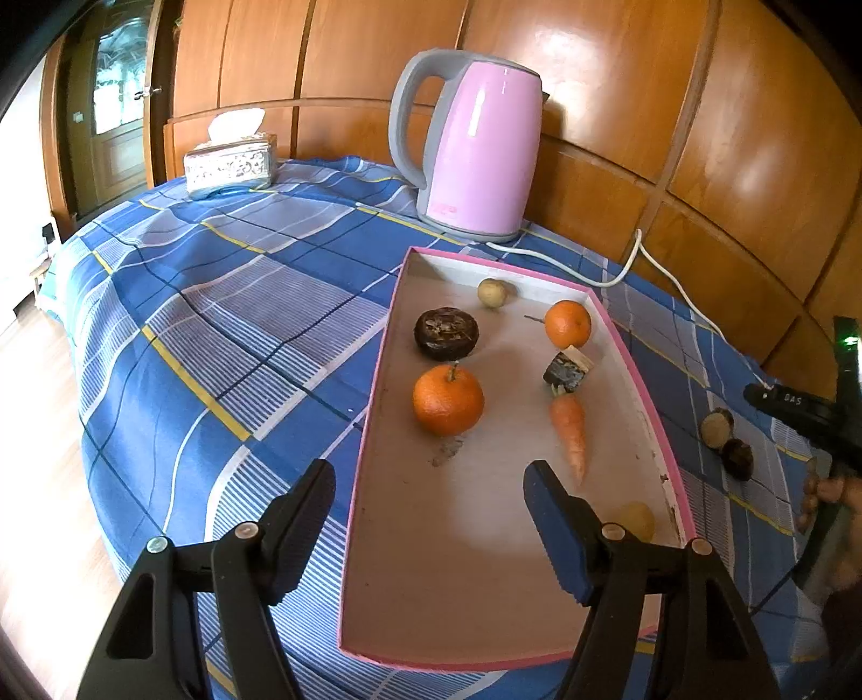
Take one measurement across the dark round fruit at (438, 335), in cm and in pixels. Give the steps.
True span ≈ 4.5 cm
Endpoints: (414, 335), (479, 335)
Span in pixels = 479 - 414 = 65 px
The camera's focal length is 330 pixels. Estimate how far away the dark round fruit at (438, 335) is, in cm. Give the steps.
Depth = focal length × true span / span in pixels = 330 × 4.5 / 65 = 22.8 cm
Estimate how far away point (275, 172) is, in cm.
50.2
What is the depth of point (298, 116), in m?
0.560
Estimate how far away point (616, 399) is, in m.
0.233
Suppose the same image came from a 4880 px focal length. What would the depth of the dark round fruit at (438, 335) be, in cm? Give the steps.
Depth = focal length × true span / span in pixels = 4880 × 4.5 / 65 = 337.8 cm
